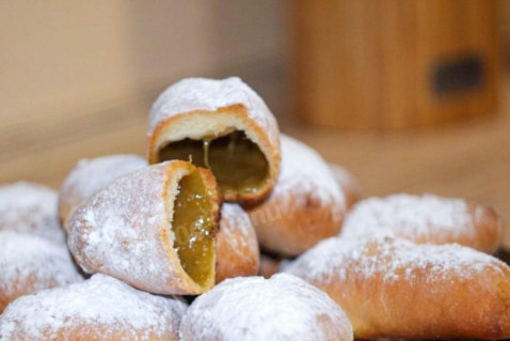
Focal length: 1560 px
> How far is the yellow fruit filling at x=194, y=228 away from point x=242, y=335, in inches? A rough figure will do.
Around 3 inches.
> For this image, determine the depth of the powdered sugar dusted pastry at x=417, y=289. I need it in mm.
It's about 629 millimetres away.
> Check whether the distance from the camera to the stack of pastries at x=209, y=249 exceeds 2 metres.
no
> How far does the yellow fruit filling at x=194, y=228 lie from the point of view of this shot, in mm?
It's roughly 631 millimetres from the lens.
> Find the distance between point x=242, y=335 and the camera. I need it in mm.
570 millimetres, roughly.
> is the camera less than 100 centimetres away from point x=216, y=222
yes
